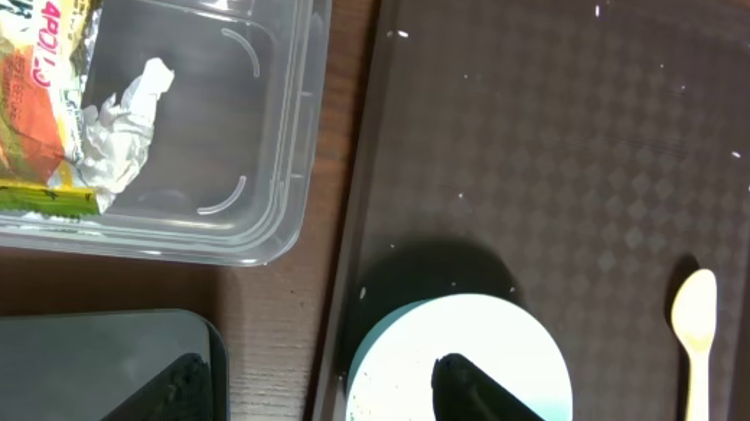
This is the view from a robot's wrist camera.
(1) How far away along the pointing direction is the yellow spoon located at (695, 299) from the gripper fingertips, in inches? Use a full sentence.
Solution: The fingertips would come level with the yellow spoon located at (695, 299) after a forward move of 6.9 inches.
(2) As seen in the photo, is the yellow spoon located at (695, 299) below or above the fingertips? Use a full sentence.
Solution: The yellow spoon located at (695, 299) appears above the fingertips in the photo.
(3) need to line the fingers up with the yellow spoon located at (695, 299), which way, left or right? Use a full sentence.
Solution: In the photo, the yellow spoon located at (695, 299) is found to the right of the gripper.
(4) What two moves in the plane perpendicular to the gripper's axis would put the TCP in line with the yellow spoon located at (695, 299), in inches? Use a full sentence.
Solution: To center the yellow spoon located at (695, 299) on the tool axis, the gripper moves 9.6 inches to the right and 4.3 inches down.
